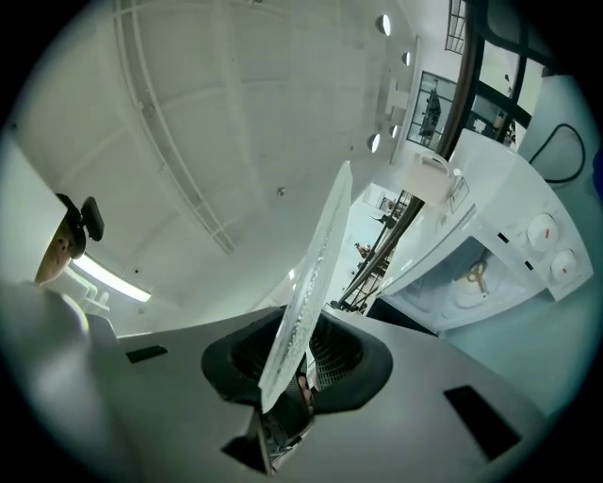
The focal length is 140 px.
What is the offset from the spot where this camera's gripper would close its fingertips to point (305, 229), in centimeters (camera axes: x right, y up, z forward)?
(11.5, 23.9, 329.1)

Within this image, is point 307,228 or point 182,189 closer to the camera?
point 182,189

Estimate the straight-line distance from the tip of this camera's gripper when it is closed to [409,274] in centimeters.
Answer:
29.0

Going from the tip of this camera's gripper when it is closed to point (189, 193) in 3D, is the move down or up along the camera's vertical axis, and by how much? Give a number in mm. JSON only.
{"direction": "up", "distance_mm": 724}

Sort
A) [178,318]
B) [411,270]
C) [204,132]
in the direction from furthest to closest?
1. [178,318]
2. [204,132]
3. [411,270]

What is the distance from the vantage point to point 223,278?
108.61 inches

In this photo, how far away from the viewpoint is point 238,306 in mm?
2481

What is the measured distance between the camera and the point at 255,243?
126.36 inches

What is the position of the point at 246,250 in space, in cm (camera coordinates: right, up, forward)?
(-124.8, -29.6, 311.2)

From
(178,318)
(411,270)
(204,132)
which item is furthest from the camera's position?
(178,318)

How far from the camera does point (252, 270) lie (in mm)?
2885

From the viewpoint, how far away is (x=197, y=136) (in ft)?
4.877

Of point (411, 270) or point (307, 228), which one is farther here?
point (307, 228)

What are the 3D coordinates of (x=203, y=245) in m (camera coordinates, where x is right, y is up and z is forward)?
(-1.871, -0.160, 2.431)

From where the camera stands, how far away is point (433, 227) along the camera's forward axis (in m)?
0.229

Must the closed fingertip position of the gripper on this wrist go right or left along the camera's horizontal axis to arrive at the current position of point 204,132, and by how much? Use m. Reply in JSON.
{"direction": "left", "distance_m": 1.372}

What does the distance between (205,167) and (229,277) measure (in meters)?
2.158

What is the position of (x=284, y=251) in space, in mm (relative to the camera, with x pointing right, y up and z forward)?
(-377, -306, 3099)

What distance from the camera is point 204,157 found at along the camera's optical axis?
68.20 inches

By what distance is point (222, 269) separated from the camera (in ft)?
9.416

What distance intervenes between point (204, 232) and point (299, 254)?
192.8cm

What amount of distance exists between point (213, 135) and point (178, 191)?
981 millimetres

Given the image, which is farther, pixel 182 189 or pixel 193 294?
pixel 193 294

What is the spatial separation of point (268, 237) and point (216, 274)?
1.443 meters

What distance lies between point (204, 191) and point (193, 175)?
30.8 centimetres

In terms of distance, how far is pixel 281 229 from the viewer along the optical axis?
3427 mm

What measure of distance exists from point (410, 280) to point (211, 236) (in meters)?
2.947
